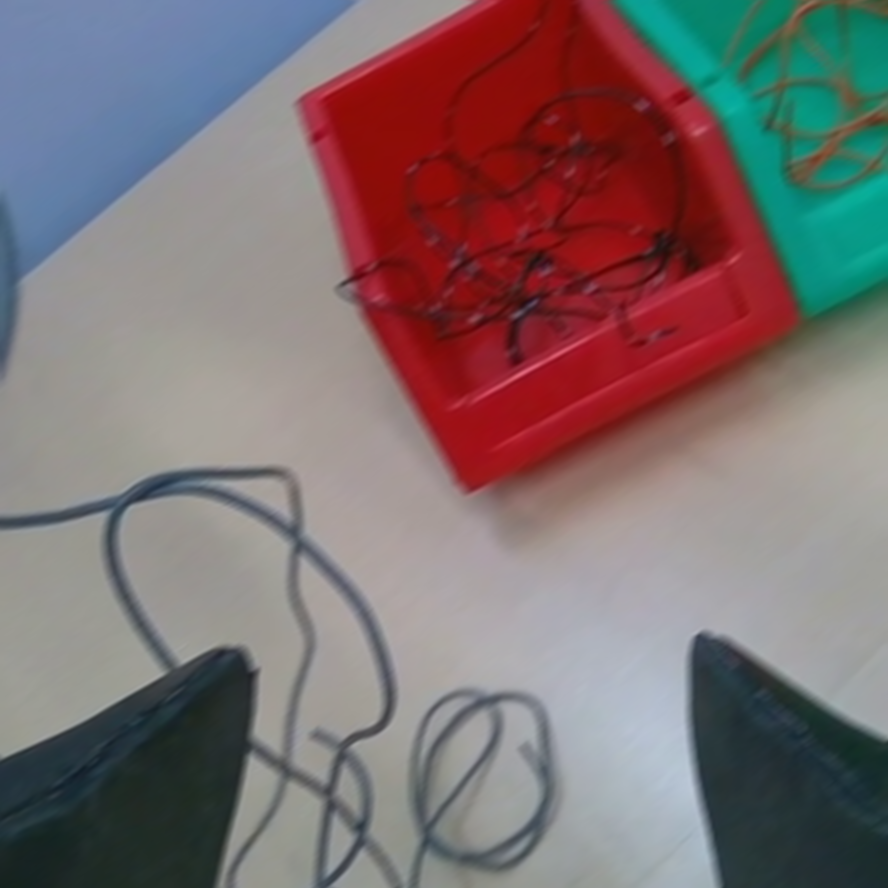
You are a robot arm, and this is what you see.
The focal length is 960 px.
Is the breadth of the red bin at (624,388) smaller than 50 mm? No.
